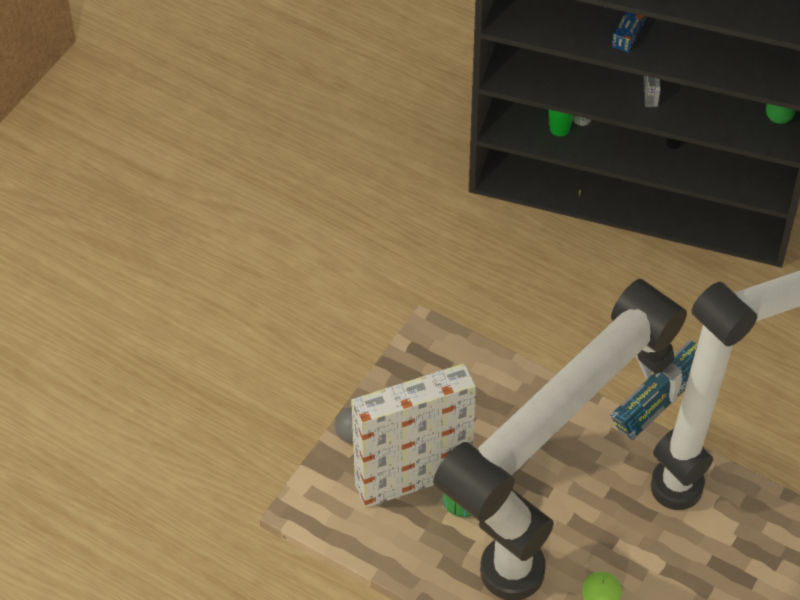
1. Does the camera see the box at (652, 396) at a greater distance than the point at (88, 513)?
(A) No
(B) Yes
A
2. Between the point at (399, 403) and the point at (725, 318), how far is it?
2 feet.
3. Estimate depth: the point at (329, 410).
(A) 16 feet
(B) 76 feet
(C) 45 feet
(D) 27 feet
A
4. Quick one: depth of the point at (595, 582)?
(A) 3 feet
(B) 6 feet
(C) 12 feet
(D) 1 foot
C
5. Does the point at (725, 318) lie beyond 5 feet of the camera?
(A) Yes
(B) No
A
